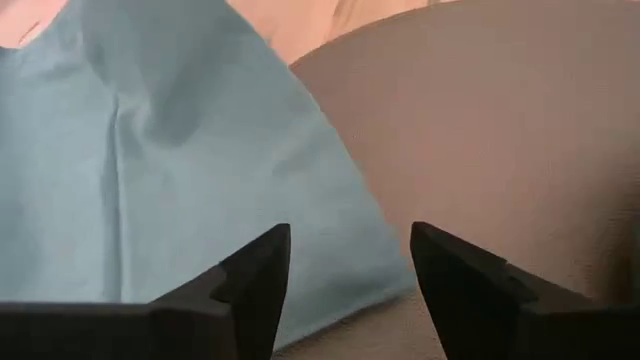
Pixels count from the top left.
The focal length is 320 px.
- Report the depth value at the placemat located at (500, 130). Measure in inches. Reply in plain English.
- Along the camera's viewing axis, the placemat located at (500, 130) is 6 inches out.
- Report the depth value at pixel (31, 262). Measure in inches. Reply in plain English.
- Along the camera's viewing axis, pixel (31, 262) is 6 inches out.
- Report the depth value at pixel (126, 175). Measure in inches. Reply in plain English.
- Along the camera's viewing axis, pixel (126, 175) is 7 inches out.
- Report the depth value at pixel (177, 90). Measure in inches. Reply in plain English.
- Along the camera's viewing axis, pixel (177, 90) is 7 inches out.
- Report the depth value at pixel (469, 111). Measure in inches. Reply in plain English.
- Along the camera's viewing axis, pixel (469, 111) is 7 inches out.
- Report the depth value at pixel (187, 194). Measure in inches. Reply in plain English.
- Along the camera's viewing axis, pixel (187, 194) is 6 inches out.
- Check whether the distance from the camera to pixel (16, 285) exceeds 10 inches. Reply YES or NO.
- NO.
